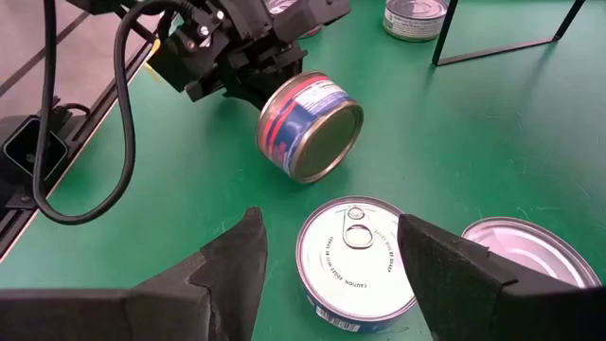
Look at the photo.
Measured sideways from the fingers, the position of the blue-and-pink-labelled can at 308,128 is 0.9 centimetres left.
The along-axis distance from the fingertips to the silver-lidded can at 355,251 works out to 7.7 centimetres.
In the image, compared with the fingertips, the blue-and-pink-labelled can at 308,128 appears higher.
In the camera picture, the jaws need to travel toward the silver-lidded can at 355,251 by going down.
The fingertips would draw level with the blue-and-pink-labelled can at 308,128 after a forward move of 11.1 centimetres.
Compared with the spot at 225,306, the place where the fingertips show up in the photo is higher.
